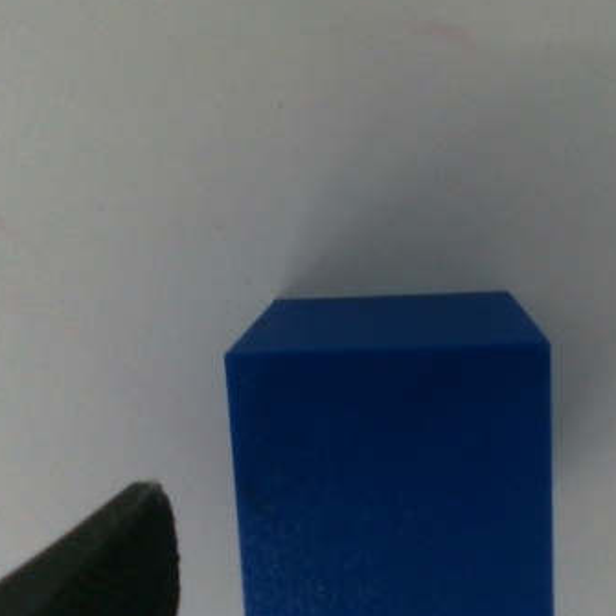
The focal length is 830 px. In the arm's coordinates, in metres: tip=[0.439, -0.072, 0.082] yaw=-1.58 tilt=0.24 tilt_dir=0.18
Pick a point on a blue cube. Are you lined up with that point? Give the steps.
Blue cube: at (388, 471)
Spot straight below the gripper: (434, 503)
Gap right in the image ≈ -0.008 m
Gap up in the image ≈ 0.005 m
Image right, in the arm's axes = (cos(yaw), sin(yaw)) = (cos(-1.58), sin(-1.58)) = (-0.009, -1.000)
Image up, in the arm's axes = (-sin(yaw), cos(yaw)) = (1.000, -0.009)
Move = gap right × image right + gap up × image up = -0.008 × (-0.009, -1.000) + 0.005 × (1.000, -0.009) = (0.005, 0.008) m
Target = tip + move = (0.439, -0.072) + (0.005, 0.008) = (0.444, -0.064) m
Distance to move = √(0.005² + 0.008²) = 0.009 m
Lined up (within 0.02 m)? 0.009 < 0.02, so yes
